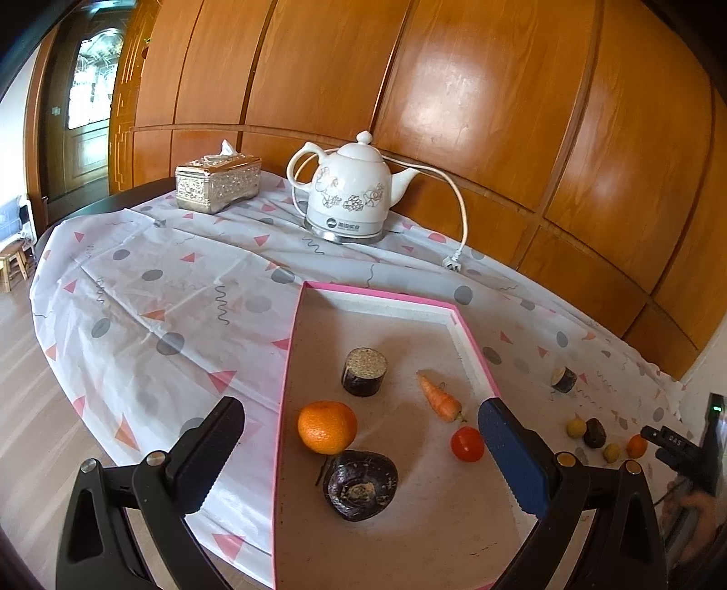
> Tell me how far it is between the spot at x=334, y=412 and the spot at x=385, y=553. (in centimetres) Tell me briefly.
Measured in 3D, the distance from the spot at x=334, y=412 to the spot at x=385, y=553 is 10.5 cm.
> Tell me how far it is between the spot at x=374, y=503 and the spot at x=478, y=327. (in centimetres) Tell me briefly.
Measured in 3D, the distance from the spot at x=374, y=503 to the spot at x=478, y=327 is 28.8 cm.
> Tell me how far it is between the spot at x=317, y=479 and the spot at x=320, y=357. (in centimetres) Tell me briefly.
Measured in 3D, the distance from the spot at x=317, y=479 to the spot at x=320, y=357 is 11.5 cm.
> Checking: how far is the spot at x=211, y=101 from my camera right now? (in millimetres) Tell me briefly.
Seen from the camera, the spot at x=211, y=101 lies at a depth of 552 mm.
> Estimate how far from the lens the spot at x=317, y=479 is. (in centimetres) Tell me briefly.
The spot at x=317, y=479 is at a depth of 16.4 cm.
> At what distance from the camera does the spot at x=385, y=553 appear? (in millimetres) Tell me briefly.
The camera is separated from the spot at x=385, y=553 by 131 mm.
